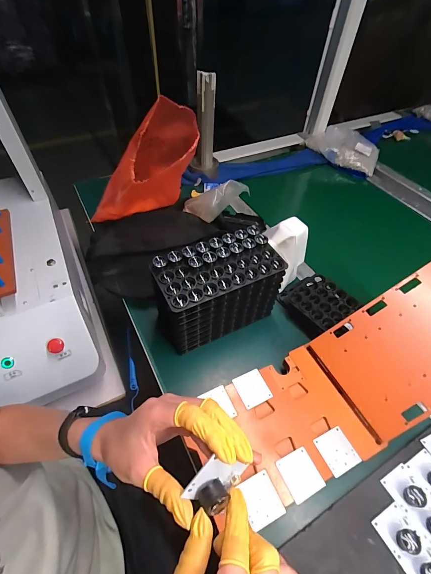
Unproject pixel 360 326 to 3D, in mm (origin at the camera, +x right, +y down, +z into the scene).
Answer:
(224, 61, 441)

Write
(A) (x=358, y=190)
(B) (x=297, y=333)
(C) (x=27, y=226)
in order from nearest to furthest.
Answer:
(B) (x=297, y=333), (C) (x=27, y=226), (A) (x=358, y=190)

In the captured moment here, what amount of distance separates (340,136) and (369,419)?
2.910ft

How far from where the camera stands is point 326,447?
38.1 cm

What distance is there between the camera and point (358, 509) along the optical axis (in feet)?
1.186

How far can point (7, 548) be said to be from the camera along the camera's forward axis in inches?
11.08

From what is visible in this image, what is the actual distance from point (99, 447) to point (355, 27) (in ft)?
3.922

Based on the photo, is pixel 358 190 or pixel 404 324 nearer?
pixel 404 324

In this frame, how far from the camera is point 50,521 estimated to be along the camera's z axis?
34.2cm

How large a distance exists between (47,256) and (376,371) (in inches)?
26.66

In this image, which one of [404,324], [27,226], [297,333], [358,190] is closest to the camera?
[404,324]

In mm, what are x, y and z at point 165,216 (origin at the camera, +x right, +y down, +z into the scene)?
(-113, -159, 641)

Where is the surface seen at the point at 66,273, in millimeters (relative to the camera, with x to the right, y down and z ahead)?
(-325, -30, 619)

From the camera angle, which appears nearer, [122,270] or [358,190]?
[122,270]

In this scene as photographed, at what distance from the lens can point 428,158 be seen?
1059 millimetres

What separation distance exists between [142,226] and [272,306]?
13.36 inches

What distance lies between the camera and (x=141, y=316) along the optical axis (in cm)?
53.5

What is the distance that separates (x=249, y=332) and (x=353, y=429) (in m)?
0.225

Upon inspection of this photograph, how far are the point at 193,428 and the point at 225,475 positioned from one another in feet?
0.167

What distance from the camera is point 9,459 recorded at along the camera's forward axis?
36.2cm

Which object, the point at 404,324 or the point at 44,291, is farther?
the point at 44,291

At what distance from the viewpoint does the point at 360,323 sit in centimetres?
44.2

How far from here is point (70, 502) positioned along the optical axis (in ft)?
1.365
